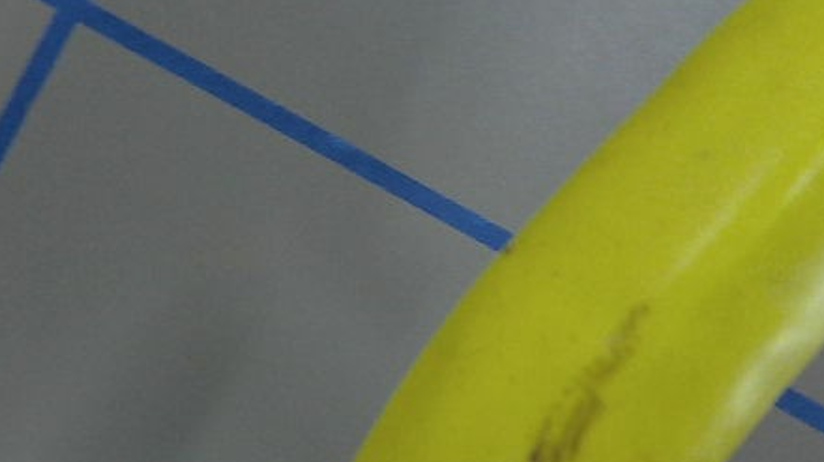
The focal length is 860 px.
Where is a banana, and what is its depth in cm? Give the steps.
Location: (645, 320)
Edges: (516, 236), (755, 424)
Size in pixels = √((755 - 516)² + (424 - 236)²) = 304 px
True size ≈ 3.7 cm
Depth = focal length · true size / size in pixels = 860 · 3.7 / 304 = 10.5 cm
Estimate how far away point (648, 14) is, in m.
0.37
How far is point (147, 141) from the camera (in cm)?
36.5
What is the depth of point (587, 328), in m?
0.10
